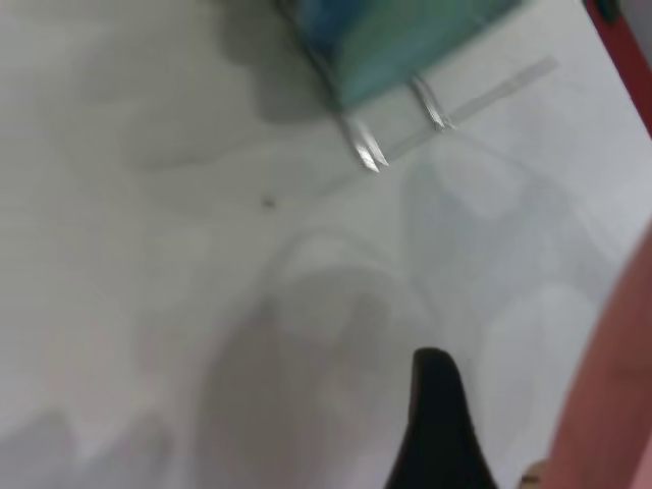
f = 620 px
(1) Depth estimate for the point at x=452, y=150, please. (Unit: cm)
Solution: 47.6 centimetres
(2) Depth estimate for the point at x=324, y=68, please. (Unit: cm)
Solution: 41.1 centimetres
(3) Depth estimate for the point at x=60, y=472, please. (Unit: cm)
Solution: 27.5 centimetres
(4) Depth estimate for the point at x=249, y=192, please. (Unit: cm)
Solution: 36.0 centimetres
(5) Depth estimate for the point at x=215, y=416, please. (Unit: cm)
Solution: 32.2 centimetres
